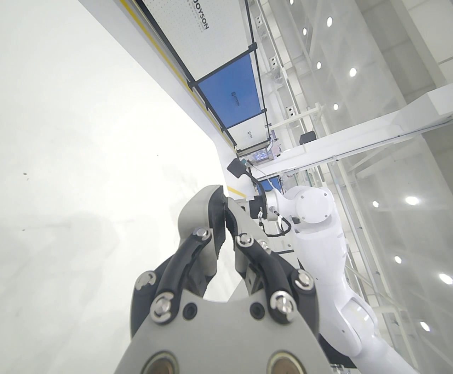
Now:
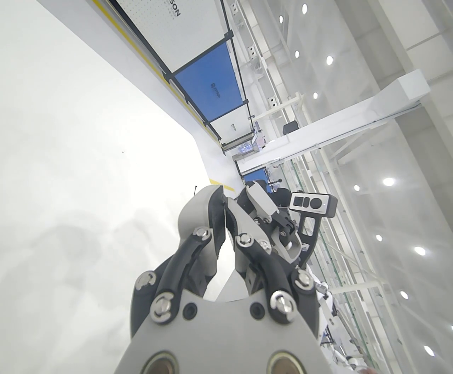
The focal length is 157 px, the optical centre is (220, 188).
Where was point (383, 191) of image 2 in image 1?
[405, 210]
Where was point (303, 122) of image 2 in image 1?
[321, 132]
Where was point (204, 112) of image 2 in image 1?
[222, 118]
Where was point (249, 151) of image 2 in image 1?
[263, 158]
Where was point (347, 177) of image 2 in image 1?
[366, 192]
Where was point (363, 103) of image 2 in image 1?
[387, 116]
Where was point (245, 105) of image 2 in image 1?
[263, 114]
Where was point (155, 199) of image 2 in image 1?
[182, 198]
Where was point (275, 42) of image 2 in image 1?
[297, 53]
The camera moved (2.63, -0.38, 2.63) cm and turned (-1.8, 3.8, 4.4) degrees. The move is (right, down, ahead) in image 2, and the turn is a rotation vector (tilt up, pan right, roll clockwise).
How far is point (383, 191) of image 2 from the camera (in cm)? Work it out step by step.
Match in image 1: (405, 210)
Lens distortion: small
With the camera's turn undone = (405, 210) rotated by (1.8, -3.8, -4.4) degrees = (382, 191)
Parallax in x = 382 - 383 = -1 px, too small to triangulate
Depth ~ 305.5 cm
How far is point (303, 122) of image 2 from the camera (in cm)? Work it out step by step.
Match in image 1: (321, 132)
Lens distortion: small
With the camera's turn undone = (321, 132) rotated by (1.8, -3.8, -4.4) degrees = (303, 122)
Parallax in x = 303 - 303 = 0 px, too small to triangulate
Depth ~ 390.0 cm
